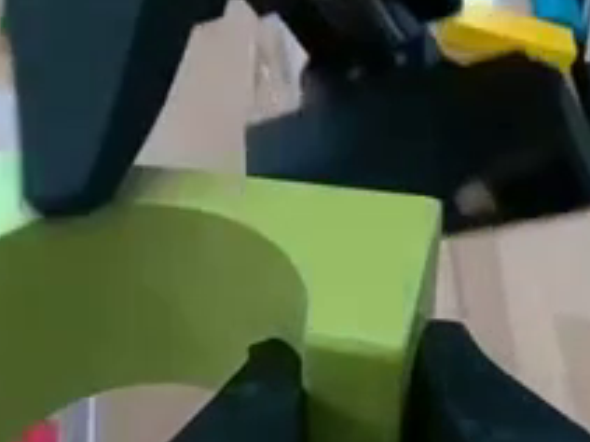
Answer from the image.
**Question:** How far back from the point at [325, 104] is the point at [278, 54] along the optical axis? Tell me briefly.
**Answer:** 28.3 centimetres more distance.

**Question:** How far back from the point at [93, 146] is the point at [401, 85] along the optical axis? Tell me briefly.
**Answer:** 7.4 centimetres more distance.

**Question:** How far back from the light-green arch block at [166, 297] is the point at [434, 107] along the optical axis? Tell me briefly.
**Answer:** 5.5 centimetres more distance.

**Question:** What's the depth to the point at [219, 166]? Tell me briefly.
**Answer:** It's about 40.9 centimetres away.

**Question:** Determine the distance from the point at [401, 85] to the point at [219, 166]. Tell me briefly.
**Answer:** Estimated: 23.6 centimetres.

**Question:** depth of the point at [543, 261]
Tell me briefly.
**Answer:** 43.1 centimetres or so.

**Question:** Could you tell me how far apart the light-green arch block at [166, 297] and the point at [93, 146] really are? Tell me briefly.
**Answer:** Best guess: 2.3 centimetres.

